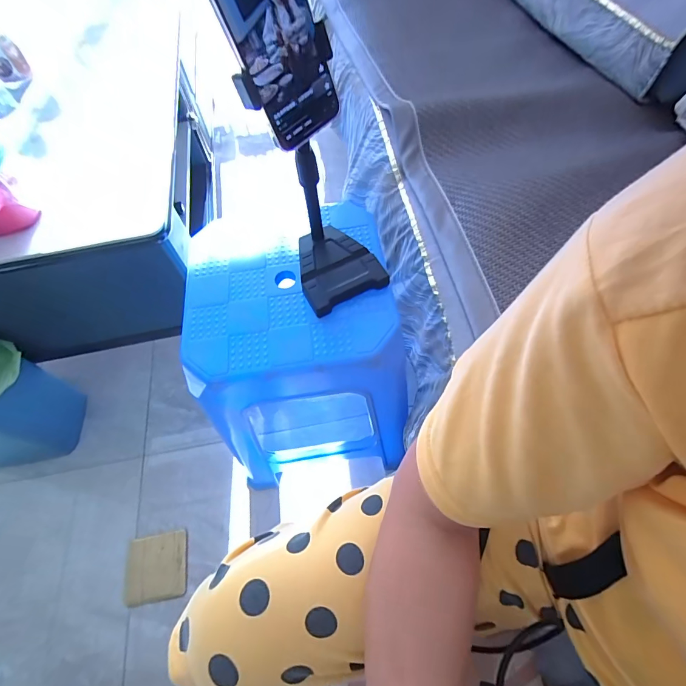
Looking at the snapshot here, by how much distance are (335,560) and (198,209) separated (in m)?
0.981

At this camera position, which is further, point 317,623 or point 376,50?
point 376,50

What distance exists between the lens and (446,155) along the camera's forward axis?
64.3 cm

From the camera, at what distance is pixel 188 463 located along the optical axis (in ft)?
2.800

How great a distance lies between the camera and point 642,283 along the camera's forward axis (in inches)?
4.90

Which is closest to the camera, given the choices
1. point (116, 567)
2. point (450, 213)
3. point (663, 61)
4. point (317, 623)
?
point (317, 623)

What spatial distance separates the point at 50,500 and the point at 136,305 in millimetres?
513

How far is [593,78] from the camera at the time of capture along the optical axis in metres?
0.708

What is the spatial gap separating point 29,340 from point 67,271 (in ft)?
0.743

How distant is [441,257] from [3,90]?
1.038 metres

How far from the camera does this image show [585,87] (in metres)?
0.700

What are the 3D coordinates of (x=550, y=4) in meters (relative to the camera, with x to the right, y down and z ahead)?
(0.467, -0.760, 0.843)

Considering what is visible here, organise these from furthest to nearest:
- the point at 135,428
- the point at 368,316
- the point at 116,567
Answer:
the point at 135,428 > the point at 116,567 > the point at 368,316

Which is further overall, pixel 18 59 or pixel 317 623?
pixel 18 59

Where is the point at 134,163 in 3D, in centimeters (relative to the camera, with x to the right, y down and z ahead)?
(-74.8, -64.5, 134.5)

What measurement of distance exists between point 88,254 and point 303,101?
48.0 cm

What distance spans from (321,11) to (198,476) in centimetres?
127.8

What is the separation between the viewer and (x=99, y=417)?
40.37 inches

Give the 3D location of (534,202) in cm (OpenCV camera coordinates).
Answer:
(28.5, -20.9, 55.9)

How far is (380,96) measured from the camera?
721 millimetres

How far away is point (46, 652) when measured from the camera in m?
0.708

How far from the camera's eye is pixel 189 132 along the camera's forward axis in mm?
973

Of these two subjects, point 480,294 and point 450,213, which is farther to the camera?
point 450,213
